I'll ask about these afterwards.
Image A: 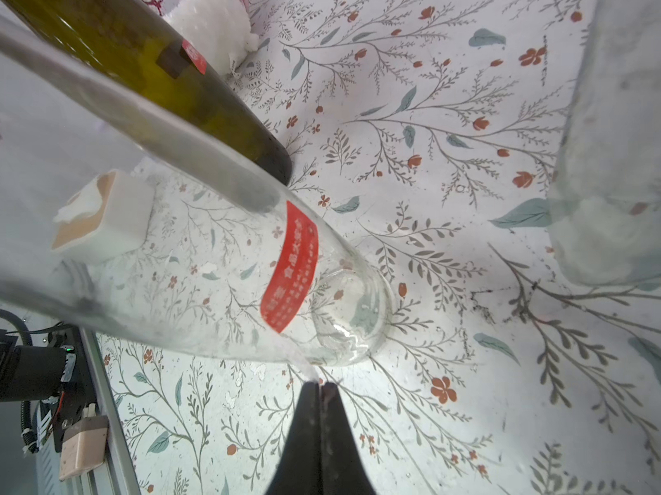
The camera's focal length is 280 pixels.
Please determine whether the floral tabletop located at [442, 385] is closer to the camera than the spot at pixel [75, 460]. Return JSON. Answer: {"answer": true}
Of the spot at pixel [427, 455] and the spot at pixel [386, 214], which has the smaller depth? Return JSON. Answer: {"answer": "spot at pixel [427, 455]"}
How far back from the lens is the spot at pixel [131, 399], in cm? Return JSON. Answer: {"answer_cm": 31.3}
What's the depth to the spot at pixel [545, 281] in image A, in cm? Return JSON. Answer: {"answer_cm": 16.8}
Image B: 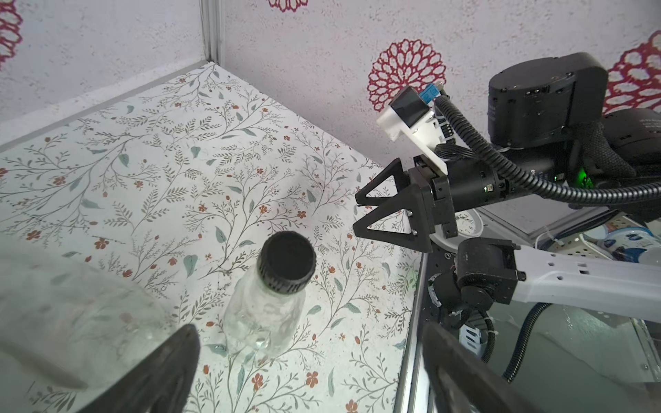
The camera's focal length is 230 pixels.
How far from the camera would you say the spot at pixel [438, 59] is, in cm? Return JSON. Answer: {"answer_cm": 48.1}
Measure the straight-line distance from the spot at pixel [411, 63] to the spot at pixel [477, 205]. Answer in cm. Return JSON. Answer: {"answer_cm": 39.8}
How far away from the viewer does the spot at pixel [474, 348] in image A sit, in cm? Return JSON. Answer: {"answer_cm": 17.3}
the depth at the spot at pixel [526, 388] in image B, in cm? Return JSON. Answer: {"answer_cm": 38.6}
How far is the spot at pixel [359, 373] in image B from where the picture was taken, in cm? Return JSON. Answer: {"answer_cm": 33.2}
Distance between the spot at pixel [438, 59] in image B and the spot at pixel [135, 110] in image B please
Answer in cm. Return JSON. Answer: {"answer_cm": 63.6}
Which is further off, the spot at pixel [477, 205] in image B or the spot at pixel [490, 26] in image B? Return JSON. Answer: {"answer": "spot at pixel [490, 26] in image B"}
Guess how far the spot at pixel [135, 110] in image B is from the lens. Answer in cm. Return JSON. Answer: {"answer_cm": 47.6}
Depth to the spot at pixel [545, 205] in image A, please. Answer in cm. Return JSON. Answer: {"answer_cm": 18.0}
